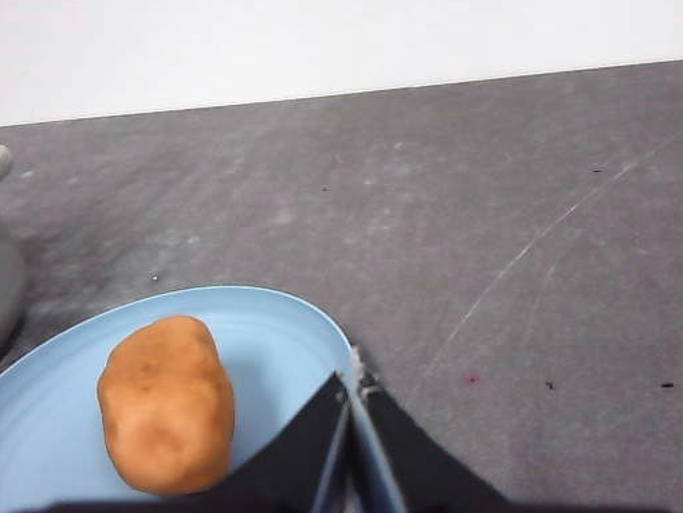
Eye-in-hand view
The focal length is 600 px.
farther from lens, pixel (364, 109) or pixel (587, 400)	pixel (364, 109)
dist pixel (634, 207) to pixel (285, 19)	49.4 cm
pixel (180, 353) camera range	27.0 cm
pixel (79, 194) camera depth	61.3 cm
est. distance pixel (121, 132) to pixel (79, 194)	19.1 cm
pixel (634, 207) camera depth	42.1 cm
